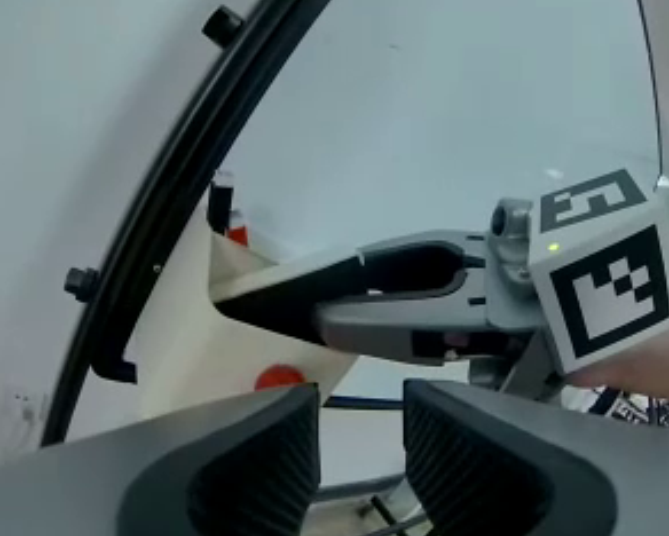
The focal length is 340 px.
- Tell me the distance from the viewpoint to the box @ x=234, y=276. Tell me briefly.
- 7.9 in, roughly.
- Checking: how far is the spot at pixel x=388, y=97 from my camera right now? Tell me briefly.
- The camera is 10.4 in from the spot at pixel x=388, y=97.
- The spot at pixel x=573, y=335 is how far from the camera? Tell me briefly.
- Close to 5.3 in.
